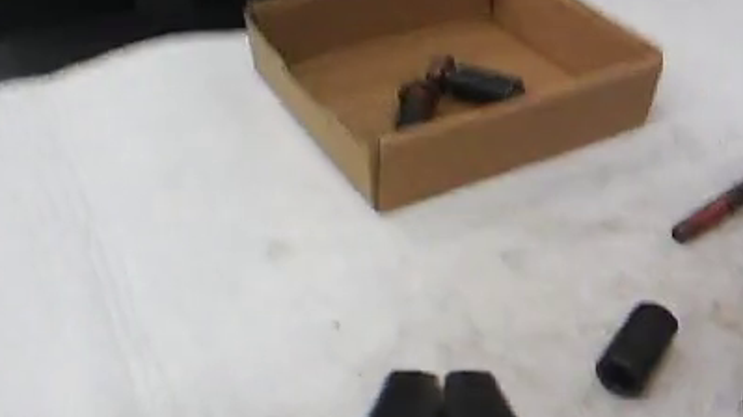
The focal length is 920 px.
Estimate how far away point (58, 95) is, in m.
0.443
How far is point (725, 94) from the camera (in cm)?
45.2
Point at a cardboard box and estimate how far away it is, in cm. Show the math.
Pixel: (336, 45)
Endpoints: (294, 112), (617, 25)
Size in the image = √((617 - 294)² + (112 - 25)²) = 335 px
Physical size ≈ 16.4 cm
Distance = focal length × physical size / size in the image = 920 × 16.4 / 335 = 45.0 cm
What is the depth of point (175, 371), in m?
0.307
